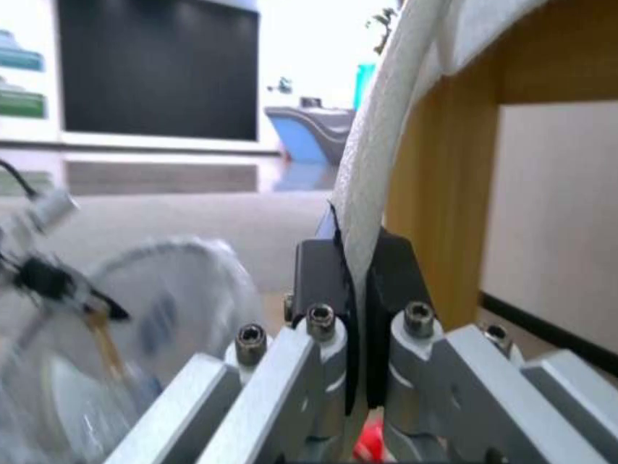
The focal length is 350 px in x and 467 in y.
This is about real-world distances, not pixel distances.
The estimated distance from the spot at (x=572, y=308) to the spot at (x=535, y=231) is 21 cm.
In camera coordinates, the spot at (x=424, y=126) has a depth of 88 cm.
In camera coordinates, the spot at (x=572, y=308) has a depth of 107 cm.
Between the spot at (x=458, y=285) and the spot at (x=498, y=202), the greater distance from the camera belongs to the spot at (x=498, y=202).
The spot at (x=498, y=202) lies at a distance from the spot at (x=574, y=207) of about 26 cm.
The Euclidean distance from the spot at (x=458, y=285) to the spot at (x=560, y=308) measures 36 cm.
